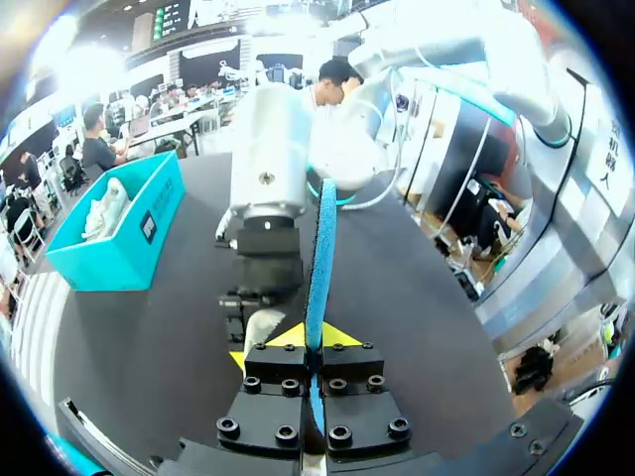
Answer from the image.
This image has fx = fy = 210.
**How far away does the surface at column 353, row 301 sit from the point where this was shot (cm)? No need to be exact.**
35 cm from the camera.

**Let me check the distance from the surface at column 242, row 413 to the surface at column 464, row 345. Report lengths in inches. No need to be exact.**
About 16 in.

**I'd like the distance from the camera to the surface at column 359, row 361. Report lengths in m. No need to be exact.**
0.07 m.

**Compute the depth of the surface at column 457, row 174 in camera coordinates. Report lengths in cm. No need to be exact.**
I'd say 150 cm.

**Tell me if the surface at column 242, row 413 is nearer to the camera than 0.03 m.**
no

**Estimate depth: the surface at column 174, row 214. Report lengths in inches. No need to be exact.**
18 in or so.

